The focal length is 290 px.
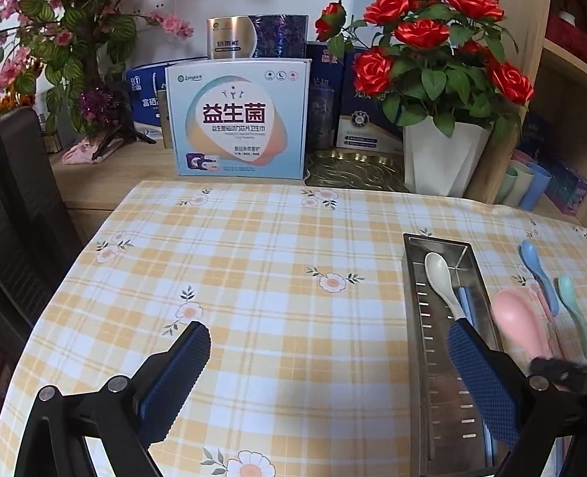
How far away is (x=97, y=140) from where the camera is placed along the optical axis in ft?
2.313

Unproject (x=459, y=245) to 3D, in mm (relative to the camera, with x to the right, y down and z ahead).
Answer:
(213, 10, 338)

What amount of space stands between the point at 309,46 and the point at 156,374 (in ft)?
2.218

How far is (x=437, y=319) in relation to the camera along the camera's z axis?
297 mm

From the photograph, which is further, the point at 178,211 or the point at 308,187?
the point at 308,187

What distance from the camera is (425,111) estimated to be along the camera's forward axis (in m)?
0.384

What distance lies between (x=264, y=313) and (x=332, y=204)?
232mm

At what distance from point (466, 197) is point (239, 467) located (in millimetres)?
589

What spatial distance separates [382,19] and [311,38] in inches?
14.05

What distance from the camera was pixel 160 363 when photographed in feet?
0.262

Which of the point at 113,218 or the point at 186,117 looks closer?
the point at 113,218

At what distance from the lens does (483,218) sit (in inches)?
17.42

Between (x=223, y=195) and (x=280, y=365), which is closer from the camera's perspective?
(x=280, y=365)

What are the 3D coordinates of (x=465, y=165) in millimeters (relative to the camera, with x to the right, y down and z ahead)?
(294, -129, 435)

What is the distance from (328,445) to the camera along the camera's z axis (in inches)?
7.85

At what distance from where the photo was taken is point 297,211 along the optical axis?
453 mm

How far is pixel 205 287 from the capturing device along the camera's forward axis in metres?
0.330

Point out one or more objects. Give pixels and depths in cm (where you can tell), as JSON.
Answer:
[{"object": "white spoon", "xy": [440, 281], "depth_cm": 32.4}, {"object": "teal spoon", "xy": [575, 314]}, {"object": "light-blue printed box", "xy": [238, 120], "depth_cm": 51.2}, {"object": "blue handle", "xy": [465, 302], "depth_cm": 30.3}, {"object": "yellow plaid tablecloth", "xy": [257, 277], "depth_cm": 34.7}, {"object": "blue spoon", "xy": [536, 266], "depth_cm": 34.5}]
